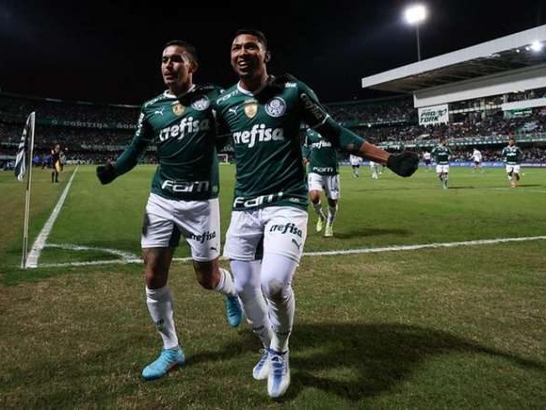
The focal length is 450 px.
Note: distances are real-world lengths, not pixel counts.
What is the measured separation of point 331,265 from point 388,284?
124 centimetres

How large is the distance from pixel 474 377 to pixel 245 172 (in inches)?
89.6

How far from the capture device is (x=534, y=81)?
5574 centimetres

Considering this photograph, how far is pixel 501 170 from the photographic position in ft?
136

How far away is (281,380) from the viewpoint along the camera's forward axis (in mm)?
3092

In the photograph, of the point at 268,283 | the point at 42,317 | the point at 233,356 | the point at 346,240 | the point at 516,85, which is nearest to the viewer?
the point at 268,283

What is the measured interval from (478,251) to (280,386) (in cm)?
569

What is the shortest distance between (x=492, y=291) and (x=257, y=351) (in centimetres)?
311

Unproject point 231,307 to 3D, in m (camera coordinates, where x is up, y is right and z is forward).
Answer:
(-1.01, -0.41, 4.39)

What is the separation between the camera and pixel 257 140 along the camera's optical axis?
347 cm

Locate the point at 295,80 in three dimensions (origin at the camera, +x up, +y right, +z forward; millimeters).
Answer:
(978, 173, 3518)

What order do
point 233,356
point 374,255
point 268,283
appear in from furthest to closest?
point 374,255 → point 233,356 → point 268,283

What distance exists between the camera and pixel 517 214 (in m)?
12.0

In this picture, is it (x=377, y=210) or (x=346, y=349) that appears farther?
(x=377, y=210)

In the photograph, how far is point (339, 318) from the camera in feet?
14.9

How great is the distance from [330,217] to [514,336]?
5.71 meters

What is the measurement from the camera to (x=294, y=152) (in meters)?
3.52

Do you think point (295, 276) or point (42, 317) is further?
point (295, 276)

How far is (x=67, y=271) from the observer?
248 inches

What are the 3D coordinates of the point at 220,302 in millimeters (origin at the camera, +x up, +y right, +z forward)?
(-1102, -595, 5083)

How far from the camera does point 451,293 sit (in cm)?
527

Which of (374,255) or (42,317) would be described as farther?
(374,255)

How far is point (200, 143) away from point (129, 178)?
29575 mm
